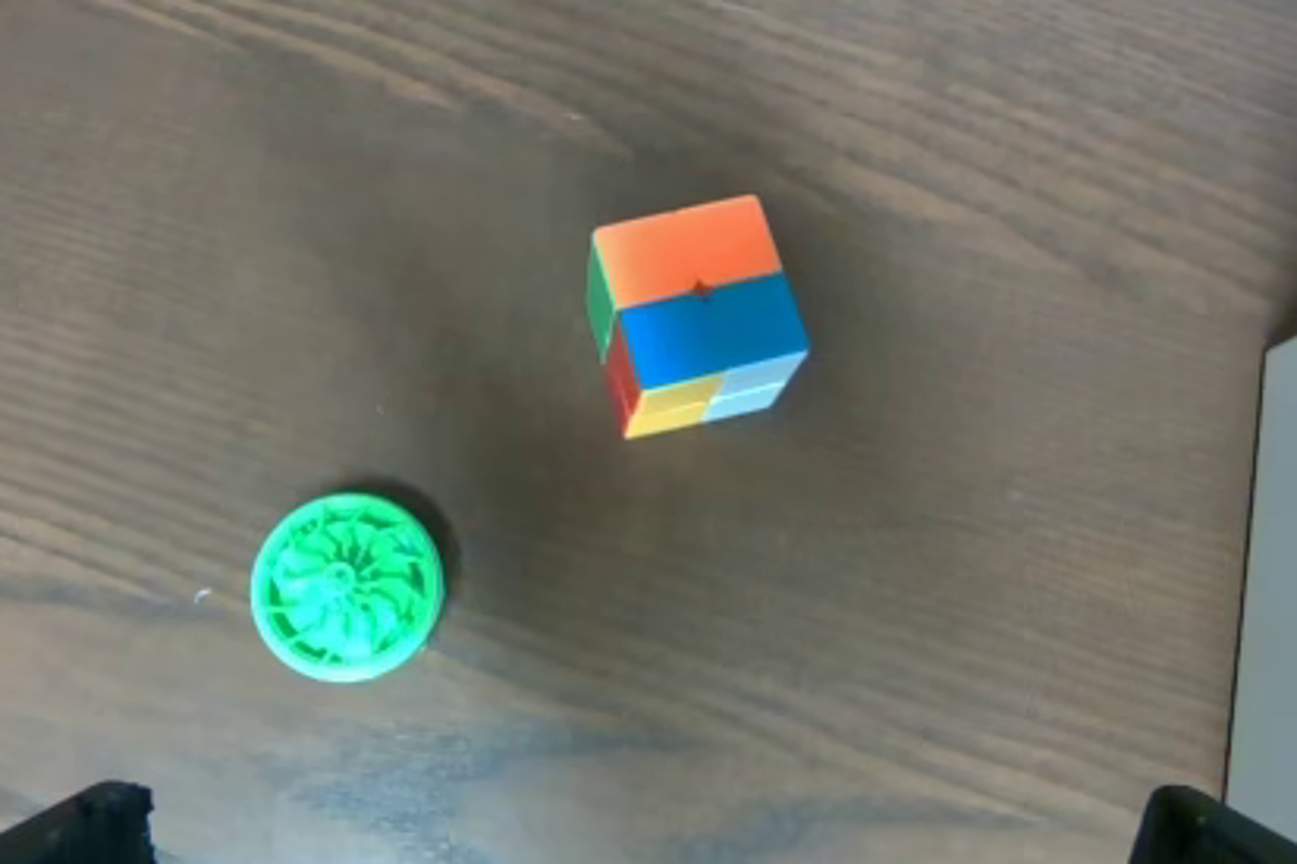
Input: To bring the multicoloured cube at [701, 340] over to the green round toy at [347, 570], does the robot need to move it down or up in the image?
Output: down
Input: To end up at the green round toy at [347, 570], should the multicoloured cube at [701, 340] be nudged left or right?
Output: left
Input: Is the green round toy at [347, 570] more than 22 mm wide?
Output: yes
